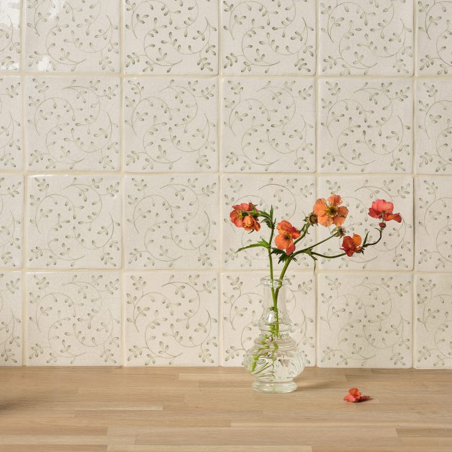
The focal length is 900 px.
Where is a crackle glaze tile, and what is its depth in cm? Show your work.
Position in the image: (365, 126)
Edges: (320, 108), (412, 144)
Apparent span = sqrt((412 - 320)**2 + (144 - 108)**2) = 99 px
Actual span ~ 13.4 cm
Distance from the camera = focal length * actual span / apparent span = 900 * 13.4 / 99 = 121.8 cm
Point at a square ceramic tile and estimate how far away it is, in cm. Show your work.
Position in the image: (365, 223)
Edges: (360, 176), (382, 269)
Apparent span = sqrt((382 - 360)**2 + (269 - 176)**2) = 96 px
Actual span ~ 13.1 cm
Distance from the camera = focal length * actual span / apparent span = 900 * 13.1 / 96 = 122.8 cm
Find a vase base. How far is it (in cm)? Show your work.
Position in the image: (274, 387)
Edges: (252, 387), (296, 387)
Apparent span = 296 - 252 = 44 px
Actual span ~ 5.6 cm
Distance from the camera = focal length * actual span / apparent span = 900 * 5.6 / 44 = 114.5 cm
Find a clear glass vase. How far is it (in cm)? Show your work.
Position in the image: (275, 344)
Edges: (275, 280), (275, 392)
Apparent span = 392 - 280 = 112 px
Actual span ~ 14.3 cm
Distance from the camera = focal length * actual span / apparent span = 900 * 14.3 / 112 = 114.9 cm
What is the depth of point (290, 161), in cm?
123.8
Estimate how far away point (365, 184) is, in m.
1.24
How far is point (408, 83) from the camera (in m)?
1.23
